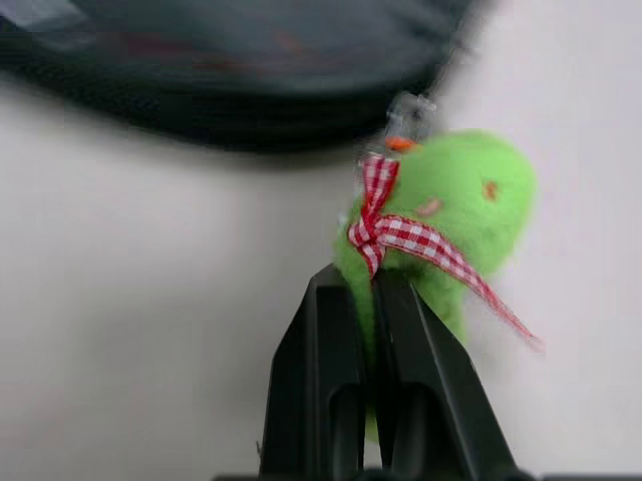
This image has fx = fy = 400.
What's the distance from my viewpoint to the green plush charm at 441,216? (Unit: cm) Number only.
9.1
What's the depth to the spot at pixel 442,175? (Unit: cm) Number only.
9.6
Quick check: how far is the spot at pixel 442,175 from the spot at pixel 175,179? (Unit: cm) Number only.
7.3
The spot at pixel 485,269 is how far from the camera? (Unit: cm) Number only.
9.7
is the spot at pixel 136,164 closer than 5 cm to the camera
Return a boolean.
False
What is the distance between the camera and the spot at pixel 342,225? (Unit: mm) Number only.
93
